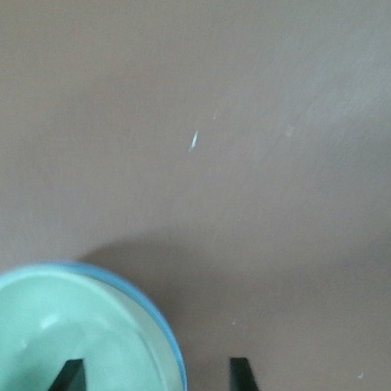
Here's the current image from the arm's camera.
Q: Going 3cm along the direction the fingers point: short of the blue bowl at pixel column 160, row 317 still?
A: yes
